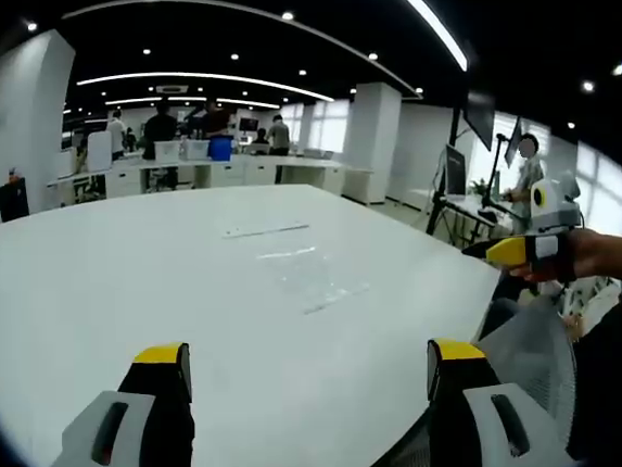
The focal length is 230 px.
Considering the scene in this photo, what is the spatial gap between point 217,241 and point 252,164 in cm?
213.0

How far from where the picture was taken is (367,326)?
14.06 inches

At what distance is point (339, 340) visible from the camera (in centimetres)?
32.1

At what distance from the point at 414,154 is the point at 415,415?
5250 mm

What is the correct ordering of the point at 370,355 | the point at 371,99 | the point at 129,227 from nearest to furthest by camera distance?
1. the point at 370,355
2. the point at 129,227
3. the point at 371,99

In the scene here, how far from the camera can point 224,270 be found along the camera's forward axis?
44.7 cm

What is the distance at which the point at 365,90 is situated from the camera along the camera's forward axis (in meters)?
4.279

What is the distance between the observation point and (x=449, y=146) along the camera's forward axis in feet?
2.774

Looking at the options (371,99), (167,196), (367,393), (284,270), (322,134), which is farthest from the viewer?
(322,134)

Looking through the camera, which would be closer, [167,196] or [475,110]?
[475,110]

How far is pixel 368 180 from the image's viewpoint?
14.781ft

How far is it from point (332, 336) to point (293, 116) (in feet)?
22.860

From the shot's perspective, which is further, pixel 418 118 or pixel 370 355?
pixel 418 118

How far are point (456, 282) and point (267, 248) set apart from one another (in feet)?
1.696

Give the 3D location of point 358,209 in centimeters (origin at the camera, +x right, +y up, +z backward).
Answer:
(22.8, 11.7, -108.2)

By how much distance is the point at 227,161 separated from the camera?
2315 mm

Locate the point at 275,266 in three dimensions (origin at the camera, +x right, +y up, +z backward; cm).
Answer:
(-7.8, -7.2, -49.6)

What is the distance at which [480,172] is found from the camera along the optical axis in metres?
3.442

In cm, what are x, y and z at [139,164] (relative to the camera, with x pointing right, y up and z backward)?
(-175.7, 72.5, -180.4)

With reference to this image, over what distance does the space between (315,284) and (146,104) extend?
635.0cm

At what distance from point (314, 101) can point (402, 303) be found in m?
6.699

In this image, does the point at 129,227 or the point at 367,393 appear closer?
the point at 367,393

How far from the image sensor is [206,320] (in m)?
0.312
